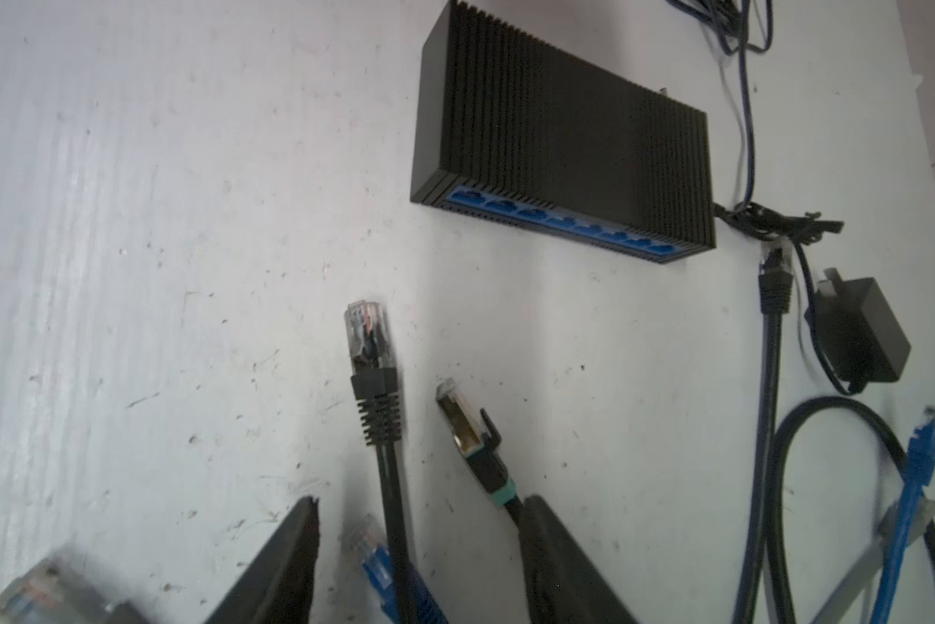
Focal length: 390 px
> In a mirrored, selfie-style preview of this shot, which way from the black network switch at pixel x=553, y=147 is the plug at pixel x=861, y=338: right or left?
left
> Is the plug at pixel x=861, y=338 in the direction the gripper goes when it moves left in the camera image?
no
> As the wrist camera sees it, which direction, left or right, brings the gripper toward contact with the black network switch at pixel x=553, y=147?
right
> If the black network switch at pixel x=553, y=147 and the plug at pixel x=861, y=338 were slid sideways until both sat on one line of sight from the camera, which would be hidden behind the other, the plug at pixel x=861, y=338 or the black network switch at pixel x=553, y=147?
the plug
